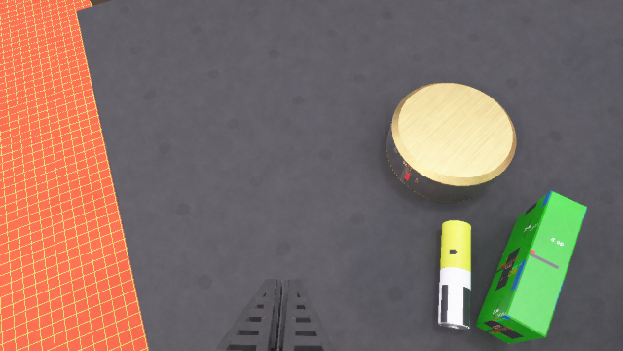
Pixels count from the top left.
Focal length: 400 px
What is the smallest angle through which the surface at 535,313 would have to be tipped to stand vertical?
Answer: about 90 degrees
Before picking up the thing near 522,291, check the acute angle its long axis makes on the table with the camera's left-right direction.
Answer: about 59 degrees
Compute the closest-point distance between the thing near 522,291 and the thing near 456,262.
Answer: about 0.6 cm
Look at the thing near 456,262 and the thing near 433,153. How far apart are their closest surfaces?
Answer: about 1.8 cm
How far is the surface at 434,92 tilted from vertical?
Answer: about 90 degrees
